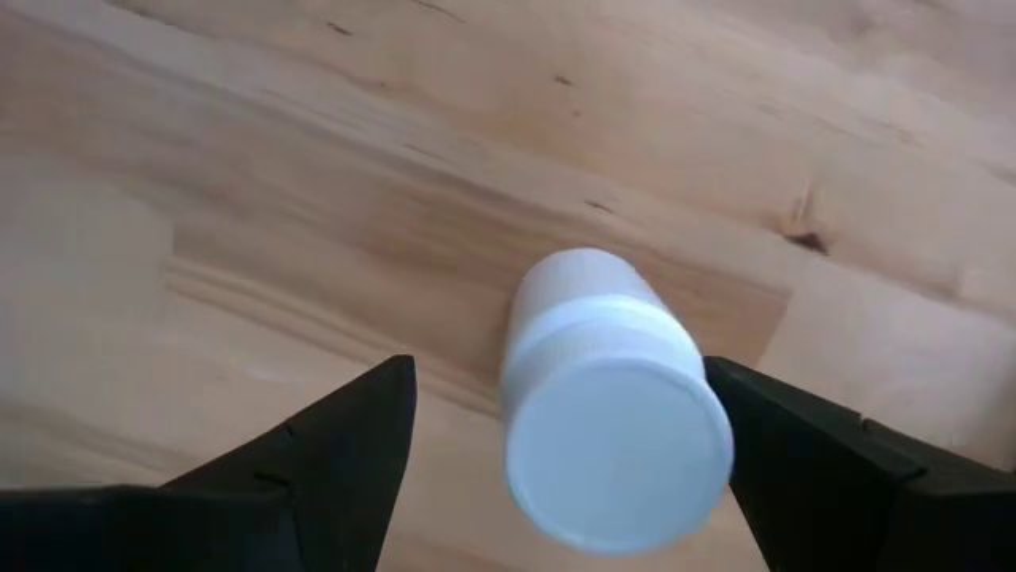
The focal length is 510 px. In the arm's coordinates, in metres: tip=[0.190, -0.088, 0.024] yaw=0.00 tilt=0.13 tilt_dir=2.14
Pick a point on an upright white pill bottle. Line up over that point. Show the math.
Upright white pill bottle: pixel (608, 421)
Spot straight below the gripper: (567, 374)
Gap right in the image ≈ 0.004 m
Gap up in the image ≈ 0.009 m, after correcting for the viewing angle (in raw pixels, the point is below the landing spot)
Image right, in the arm's axes = (cos(yaw), sin(yaw)) = (cos(0.00), sin(0.00)) = (1.000, 0.000)
Image up, in the arm's axes = (-sin(yaw), cos(yaw)) = (0.000, 1.000)
Move = gap right × image right + gap up × image up = 0.004 × (1.000, 0.000) + 0.009 × (0.000, 1.000) = (0.004, 0.009) m
Goal = tip + move = (0.190, -0.088) + (0.004, 0.009) = (0.194, -0.079) m
Distance to move = √(0.004² + 0.009²) = 0.010 m
Lined up to begin with (within 0.02 m)? 0.010 < 0.02, so yes
